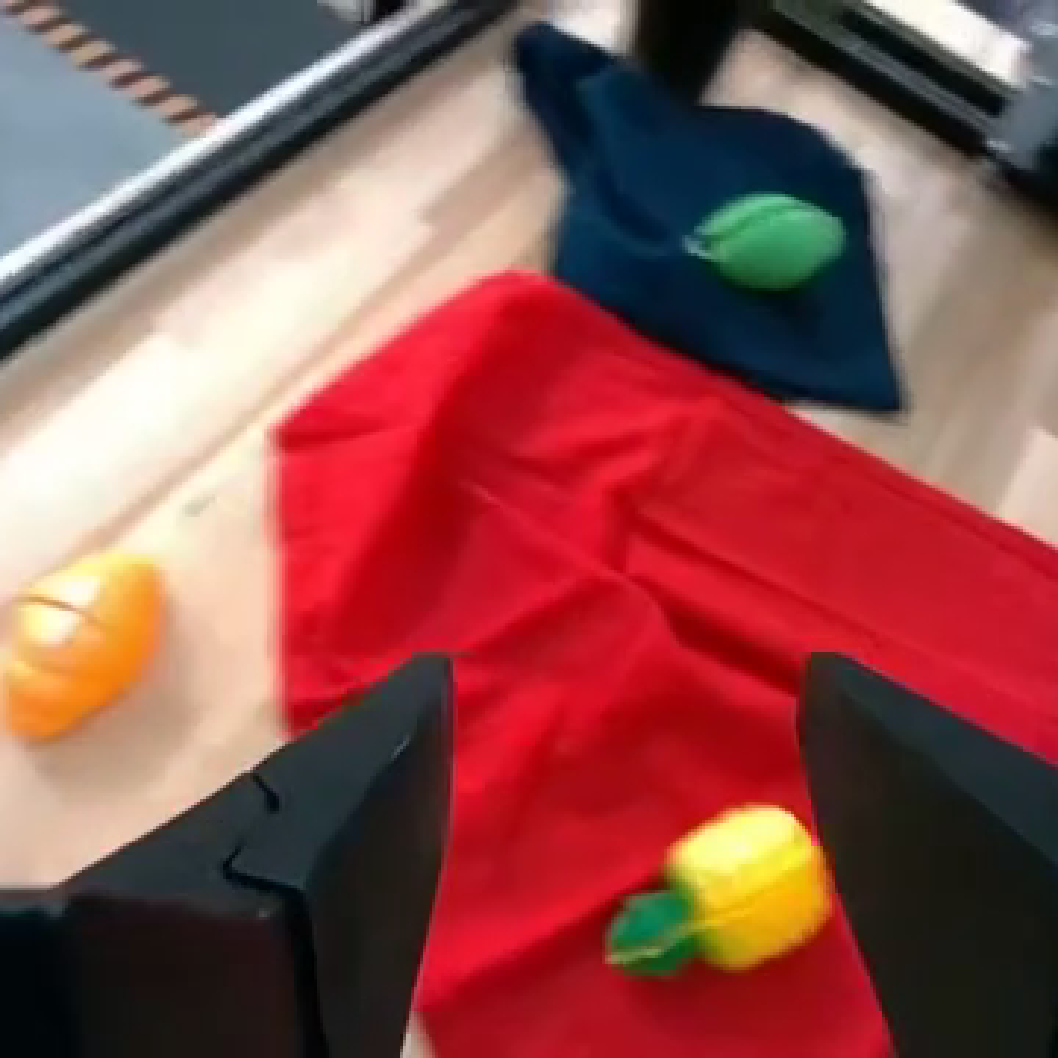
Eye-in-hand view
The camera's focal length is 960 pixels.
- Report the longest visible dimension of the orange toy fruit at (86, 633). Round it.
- 6 centimeters or so.
